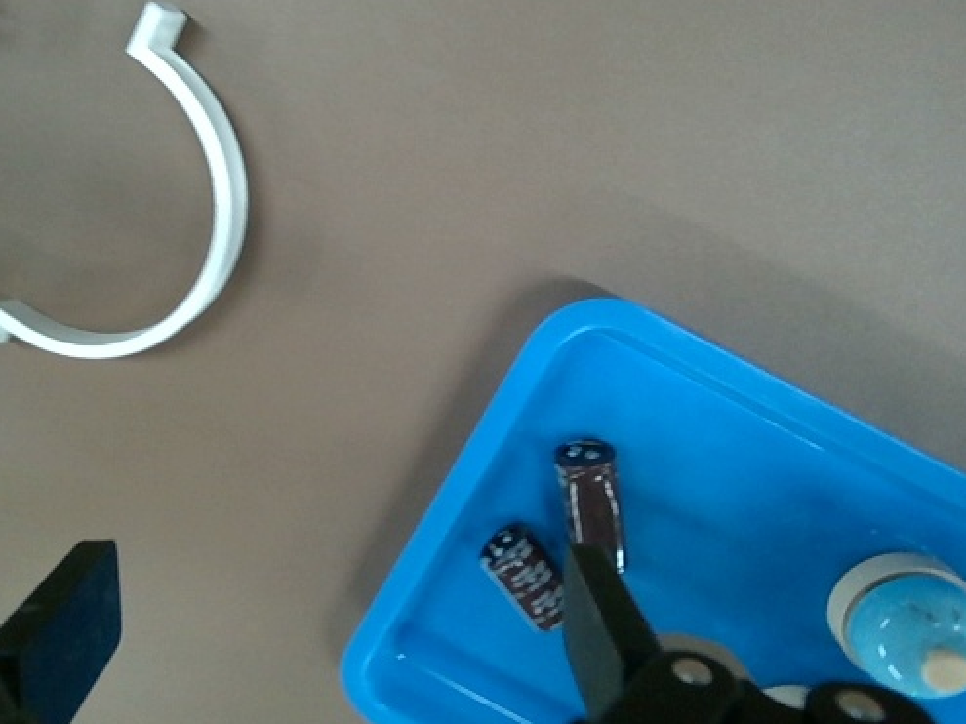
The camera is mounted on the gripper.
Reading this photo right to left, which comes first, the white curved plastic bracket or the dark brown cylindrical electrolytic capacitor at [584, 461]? the dark brown cylindrical electrolytic capacitor
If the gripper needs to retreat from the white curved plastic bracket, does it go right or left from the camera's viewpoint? right
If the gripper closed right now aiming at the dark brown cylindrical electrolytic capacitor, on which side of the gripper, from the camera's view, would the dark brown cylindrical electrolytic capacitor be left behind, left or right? right
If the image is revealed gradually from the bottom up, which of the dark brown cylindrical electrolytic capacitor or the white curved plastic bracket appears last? the white curved plastic bracket
